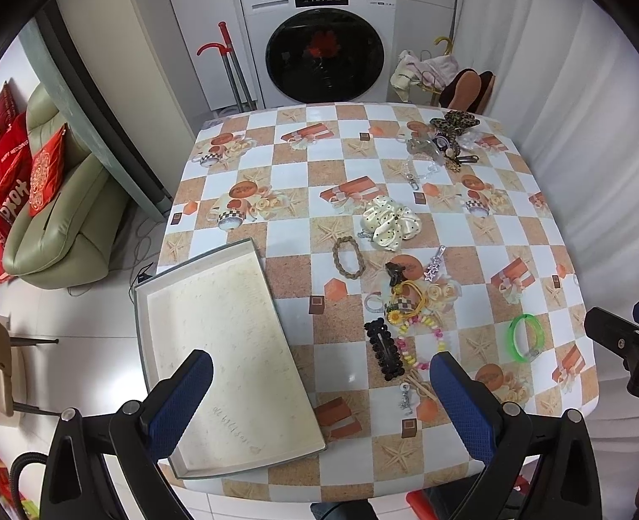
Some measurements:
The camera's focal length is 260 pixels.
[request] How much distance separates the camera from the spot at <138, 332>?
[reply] Approximately 30.6 cm.
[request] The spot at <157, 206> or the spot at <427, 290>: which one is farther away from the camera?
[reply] That would be the spot at <157, 206>.
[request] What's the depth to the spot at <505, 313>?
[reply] About 31.8 cm.
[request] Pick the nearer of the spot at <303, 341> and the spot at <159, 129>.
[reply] The spot at <303, 341>, by the look of it.
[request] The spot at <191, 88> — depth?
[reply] I'd say 80.8 cm.
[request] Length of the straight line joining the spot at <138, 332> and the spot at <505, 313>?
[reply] I'd say 55.7 cm.
